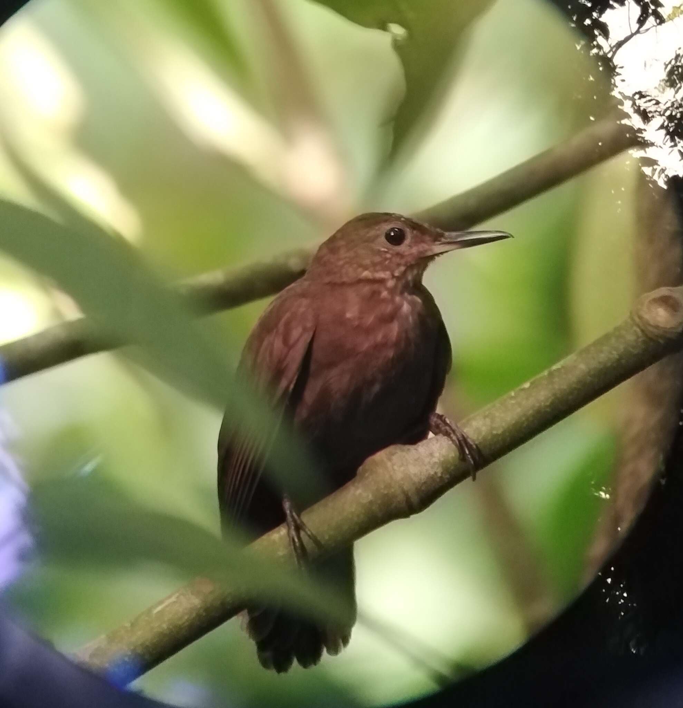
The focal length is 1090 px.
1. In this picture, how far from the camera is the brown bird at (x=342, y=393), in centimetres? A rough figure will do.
32 cm.
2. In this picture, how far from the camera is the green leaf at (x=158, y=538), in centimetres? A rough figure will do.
32 cm.
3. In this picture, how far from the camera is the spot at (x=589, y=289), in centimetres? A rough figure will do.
33 cm.
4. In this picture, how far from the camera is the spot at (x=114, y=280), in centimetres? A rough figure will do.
31 cm.
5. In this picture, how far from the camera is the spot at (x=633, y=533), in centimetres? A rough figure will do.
35 cm.
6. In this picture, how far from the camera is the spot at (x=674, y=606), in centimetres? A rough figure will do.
36 cm.
